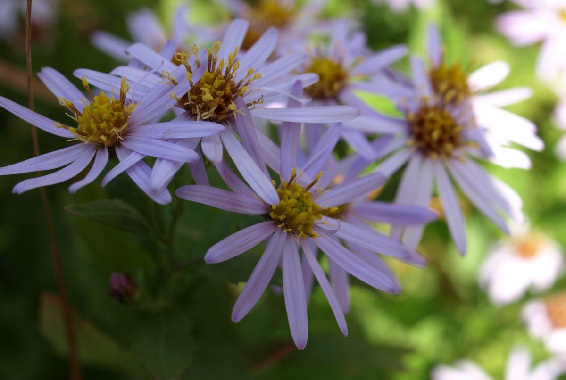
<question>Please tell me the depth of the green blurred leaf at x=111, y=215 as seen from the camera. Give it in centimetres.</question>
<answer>The green blurred leaf at x=111, y=215 sits about 9.4 centimetres away.</answer>
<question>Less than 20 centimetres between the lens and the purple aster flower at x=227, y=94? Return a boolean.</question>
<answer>True</answer>
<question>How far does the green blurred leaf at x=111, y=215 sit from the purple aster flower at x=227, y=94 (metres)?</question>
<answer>I get 0.019 metres.</answer>
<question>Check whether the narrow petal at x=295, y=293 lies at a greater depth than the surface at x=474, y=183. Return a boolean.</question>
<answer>False</answer>
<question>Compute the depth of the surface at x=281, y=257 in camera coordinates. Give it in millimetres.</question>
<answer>Roughly 95 millimetres from the viewpoint.</answer>
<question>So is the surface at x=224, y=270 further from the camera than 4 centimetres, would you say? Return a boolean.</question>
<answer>True</answer>
